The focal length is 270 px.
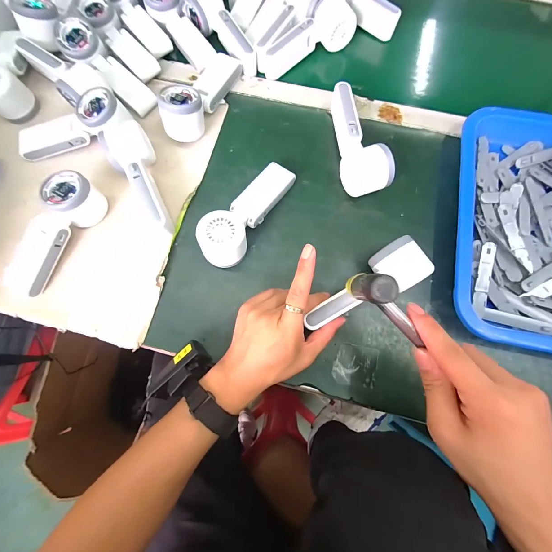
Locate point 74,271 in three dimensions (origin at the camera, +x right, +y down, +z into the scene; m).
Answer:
(-0.277, -0.005, 0.378)

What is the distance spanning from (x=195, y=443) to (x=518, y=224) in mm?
465

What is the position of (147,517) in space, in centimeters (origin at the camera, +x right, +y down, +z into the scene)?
(-12.3, 23.2, 26.6)

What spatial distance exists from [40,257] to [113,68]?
305mm

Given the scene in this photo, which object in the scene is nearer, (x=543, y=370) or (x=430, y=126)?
(x=543, y=370)

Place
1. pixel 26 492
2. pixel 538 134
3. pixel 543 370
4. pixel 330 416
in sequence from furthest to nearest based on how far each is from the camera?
pixel 26 492 → pixel 330 416 → pixel 538 134 → pixel 543 370

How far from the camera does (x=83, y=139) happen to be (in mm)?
402

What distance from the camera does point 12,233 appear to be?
42.7 centimetres

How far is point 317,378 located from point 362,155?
11.65 inches

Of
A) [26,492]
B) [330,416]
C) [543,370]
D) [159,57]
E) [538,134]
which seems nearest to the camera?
[543,370]

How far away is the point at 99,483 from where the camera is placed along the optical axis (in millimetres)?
268

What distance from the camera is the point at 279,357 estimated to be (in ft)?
0.899

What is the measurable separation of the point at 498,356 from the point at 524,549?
195mm

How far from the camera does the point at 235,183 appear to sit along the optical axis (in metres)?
0.408

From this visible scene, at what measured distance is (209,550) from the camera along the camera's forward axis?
0.399 m

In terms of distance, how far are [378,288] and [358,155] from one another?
24.0 cm

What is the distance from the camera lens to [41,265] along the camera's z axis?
0.354 meters

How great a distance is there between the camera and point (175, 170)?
0.403 metres

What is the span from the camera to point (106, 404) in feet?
2.960

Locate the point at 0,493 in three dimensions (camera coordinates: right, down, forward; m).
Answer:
(-1.098, 0.871, 1.108)

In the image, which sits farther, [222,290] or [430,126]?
[430,126]

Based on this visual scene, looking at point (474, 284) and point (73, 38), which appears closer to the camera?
point (474, 284)

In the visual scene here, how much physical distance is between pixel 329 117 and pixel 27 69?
1.602ft
